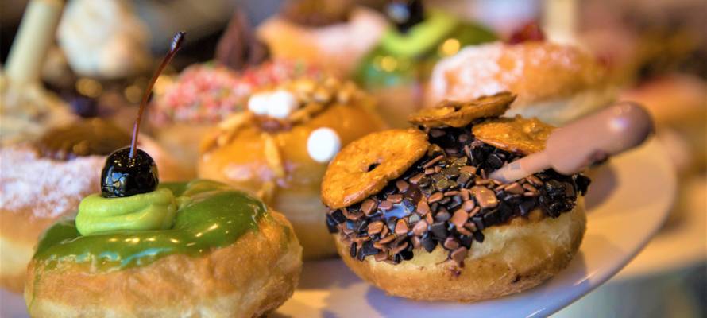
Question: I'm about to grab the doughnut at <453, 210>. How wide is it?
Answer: roughly 86 millimeters

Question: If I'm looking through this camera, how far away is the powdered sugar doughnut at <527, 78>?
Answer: roughly 463 millimeters

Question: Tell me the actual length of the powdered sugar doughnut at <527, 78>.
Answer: roughly 77 millimeters

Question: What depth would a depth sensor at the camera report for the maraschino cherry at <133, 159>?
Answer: roughly 366 millimeters

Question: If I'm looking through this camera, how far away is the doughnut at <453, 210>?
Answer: roughly 355 millimeters

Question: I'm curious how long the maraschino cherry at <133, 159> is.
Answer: roughly 58 millimeters

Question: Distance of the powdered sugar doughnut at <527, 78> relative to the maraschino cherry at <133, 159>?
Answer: roughly 179 millimeters

